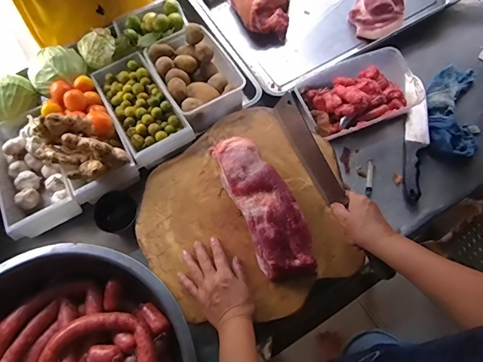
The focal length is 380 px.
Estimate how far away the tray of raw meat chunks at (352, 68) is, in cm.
85.8
